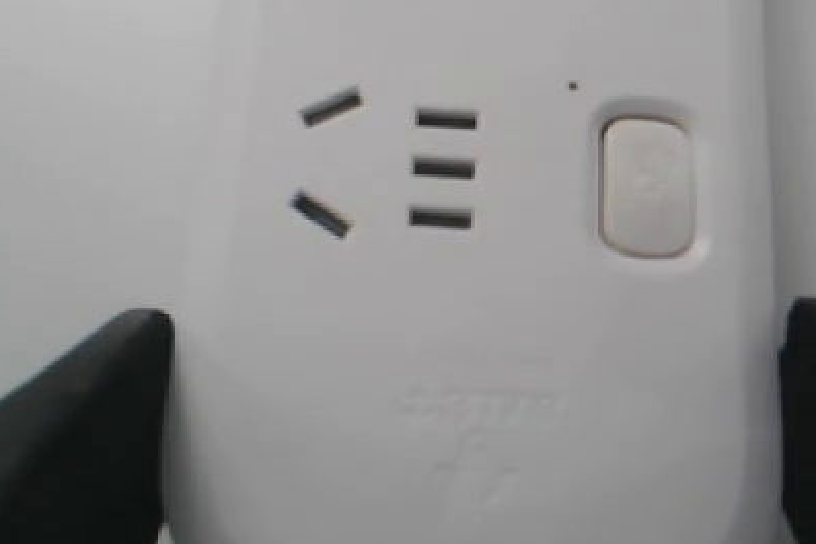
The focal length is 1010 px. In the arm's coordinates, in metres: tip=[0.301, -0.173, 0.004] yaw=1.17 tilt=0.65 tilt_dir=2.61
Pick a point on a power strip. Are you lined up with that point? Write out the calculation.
Power strip: at (471, 216)
Going straight down, the gripper lands at: (481, 418)
Error right in the image ≈ -0.003 m
Error up in the image ≈ 0.022 m
Image right, in the arm's axes = (cos(yaw), sin(yaw)) = (cos(1.17), sin(1.17)) = (0.390, 0.921)
Image up, in the arm's axes = (-sin(yaw), cos(yaw)) = (-0.921, 0.390)
Move = error right · image right + error up · image up = -0.003 · (0.390, 0.921) + 0.022 · (-0.921, 0.390) = (-0.021, 0.006) m
Target = tip + move = (0.301, -0.173) + (-0.021, 0.006) = (0.280, -0.167) m
Distance to move = √((-0.021)² + 0.006²) = 0.022 m
Lined up (within 0.02 m)? 0.022 ≥ 0.02, so no
